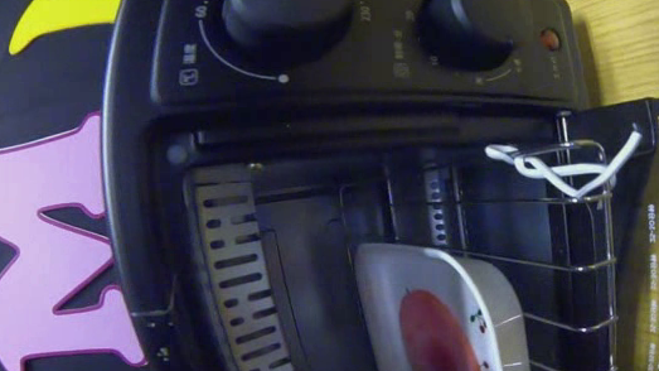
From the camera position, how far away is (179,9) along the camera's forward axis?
10.3cm

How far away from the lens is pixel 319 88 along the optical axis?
0.366 feet

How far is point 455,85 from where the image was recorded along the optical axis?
123 millimetres

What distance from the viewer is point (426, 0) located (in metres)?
0.123

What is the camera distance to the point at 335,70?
0.372ft

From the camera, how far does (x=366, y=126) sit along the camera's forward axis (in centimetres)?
12.3
